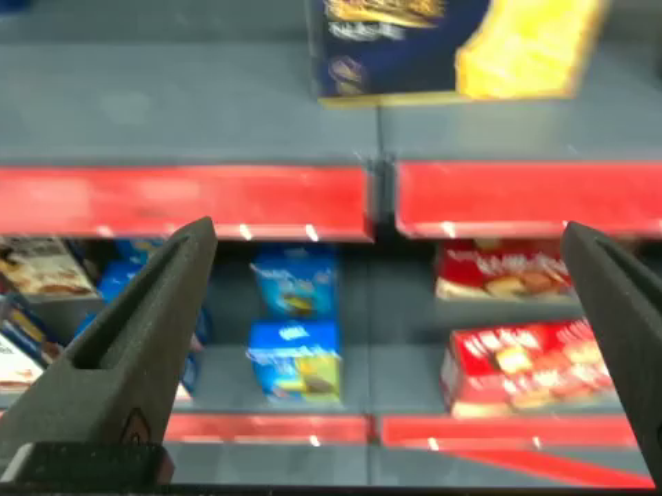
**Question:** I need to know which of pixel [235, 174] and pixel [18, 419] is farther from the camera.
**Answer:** It's pixel [235, 174].

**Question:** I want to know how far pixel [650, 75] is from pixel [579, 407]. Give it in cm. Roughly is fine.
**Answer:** Looks like 38 cm.

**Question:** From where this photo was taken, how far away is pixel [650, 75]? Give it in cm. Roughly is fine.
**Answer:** 29 cm, roughly.

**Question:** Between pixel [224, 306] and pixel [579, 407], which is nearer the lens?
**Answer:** It looks like pixel [579, 407] is nearer.

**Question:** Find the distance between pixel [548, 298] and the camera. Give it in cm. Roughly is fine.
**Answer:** 59 cm or so.

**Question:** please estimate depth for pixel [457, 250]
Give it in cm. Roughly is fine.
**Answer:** Somewhere near 55 cm.

